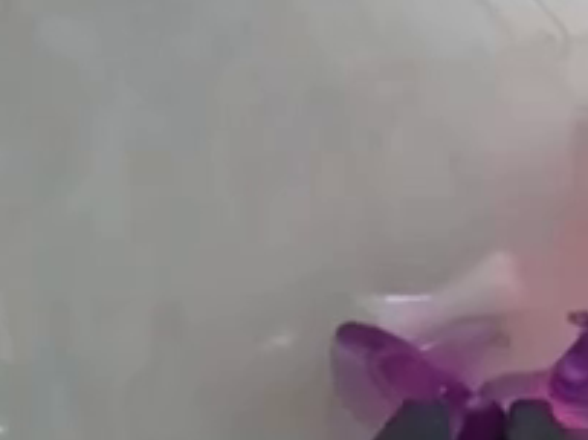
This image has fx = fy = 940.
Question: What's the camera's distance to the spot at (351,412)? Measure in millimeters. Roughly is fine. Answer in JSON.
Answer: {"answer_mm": 124}

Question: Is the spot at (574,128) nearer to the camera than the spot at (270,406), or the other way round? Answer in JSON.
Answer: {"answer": "spot at (270,406)"}

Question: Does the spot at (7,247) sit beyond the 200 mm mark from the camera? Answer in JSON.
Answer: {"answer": false}

